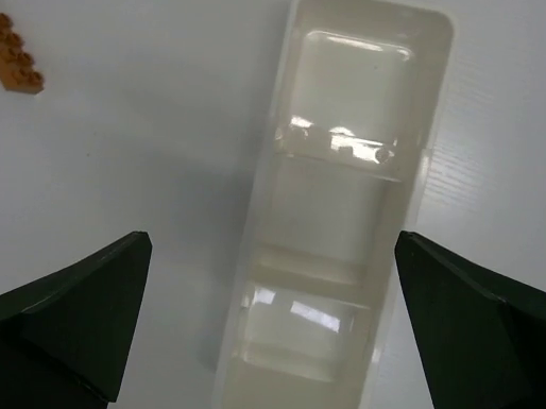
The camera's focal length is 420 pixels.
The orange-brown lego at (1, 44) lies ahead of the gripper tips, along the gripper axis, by 7.2 inches.
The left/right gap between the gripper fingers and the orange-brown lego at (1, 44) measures 7.5 inches to the left.
